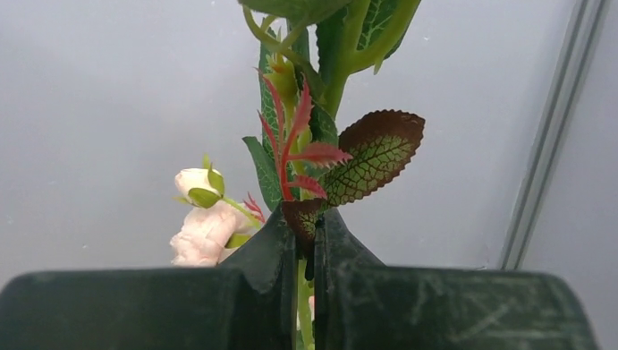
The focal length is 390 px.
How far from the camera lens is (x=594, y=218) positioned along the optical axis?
0.57 metres

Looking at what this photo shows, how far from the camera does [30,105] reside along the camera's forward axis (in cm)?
41.5

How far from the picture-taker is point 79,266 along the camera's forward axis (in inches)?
20.64

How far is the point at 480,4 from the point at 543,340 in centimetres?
55.5

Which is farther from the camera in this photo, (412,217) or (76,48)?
(412,217)

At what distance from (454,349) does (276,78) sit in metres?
0.10

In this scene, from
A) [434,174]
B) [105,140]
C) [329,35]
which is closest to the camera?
[329,35]

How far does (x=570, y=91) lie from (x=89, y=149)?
0.67m

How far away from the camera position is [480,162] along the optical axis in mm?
622

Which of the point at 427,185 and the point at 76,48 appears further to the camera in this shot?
the point at 427,185

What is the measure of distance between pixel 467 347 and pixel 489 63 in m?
0.59

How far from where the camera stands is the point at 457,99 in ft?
1.81

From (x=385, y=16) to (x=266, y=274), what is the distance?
0.07 m

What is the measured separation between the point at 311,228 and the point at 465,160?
0.56m

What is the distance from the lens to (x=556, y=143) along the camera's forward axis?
0.61 meters

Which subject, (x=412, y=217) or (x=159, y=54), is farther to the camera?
(x=412, y=217)

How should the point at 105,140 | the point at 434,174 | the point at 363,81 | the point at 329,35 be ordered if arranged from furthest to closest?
1. the point at 434,174
2. the point at 363,81
3. the point at 105,140
4. the point at 329,35

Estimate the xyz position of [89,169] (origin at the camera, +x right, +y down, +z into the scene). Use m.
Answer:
(-0.265, -0.007, 0.465)

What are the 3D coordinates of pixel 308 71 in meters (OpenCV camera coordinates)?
(0.000, -0.030, 0.110)

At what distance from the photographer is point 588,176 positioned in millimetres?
573

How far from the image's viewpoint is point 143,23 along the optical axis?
405mm

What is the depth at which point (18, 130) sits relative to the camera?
1.391 feet

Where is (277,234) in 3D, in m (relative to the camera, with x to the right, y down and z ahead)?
(-0.009, 0.016, 0.107)
